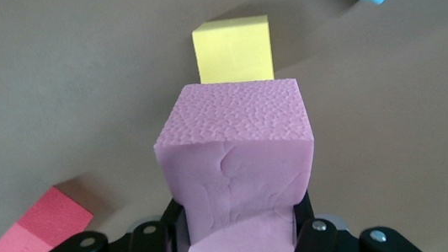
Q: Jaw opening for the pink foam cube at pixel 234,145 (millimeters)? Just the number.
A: 59
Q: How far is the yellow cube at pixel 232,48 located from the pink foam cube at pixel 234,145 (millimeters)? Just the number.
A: 154
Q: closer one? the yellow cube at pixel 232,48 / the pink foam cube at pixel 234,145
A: pink foam cube
